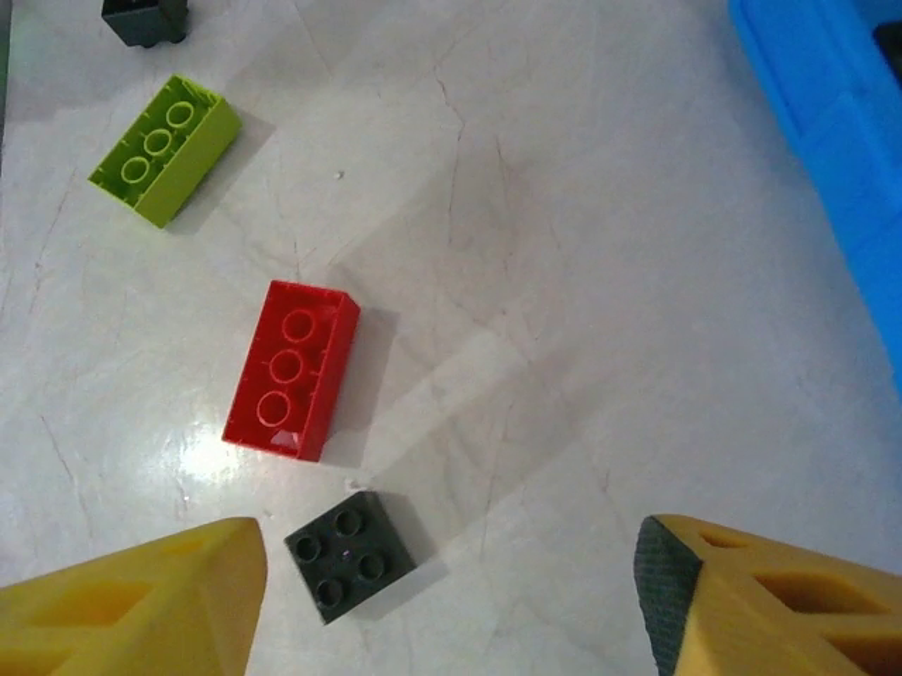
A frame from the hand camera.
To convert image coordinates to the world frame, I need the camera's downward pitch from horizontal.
72°.

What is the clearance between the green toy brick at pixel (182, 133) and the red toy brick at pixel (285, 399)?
7 cm.

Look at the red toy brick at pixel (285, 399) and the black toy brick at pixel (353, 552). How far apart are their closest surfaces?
2 cm.

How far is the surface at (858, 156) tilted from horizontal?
89°.

